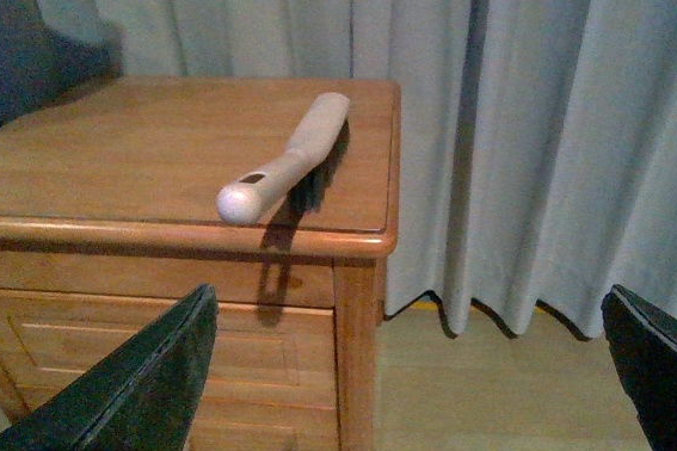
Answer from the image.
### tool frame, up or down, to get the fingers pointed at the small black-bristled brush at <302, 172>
down

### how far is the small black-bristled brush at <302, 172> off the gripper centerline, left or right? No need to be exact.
6 centimetres to the left

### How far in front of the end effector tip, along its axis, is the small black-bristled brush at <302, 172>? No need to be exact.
24 centimetres

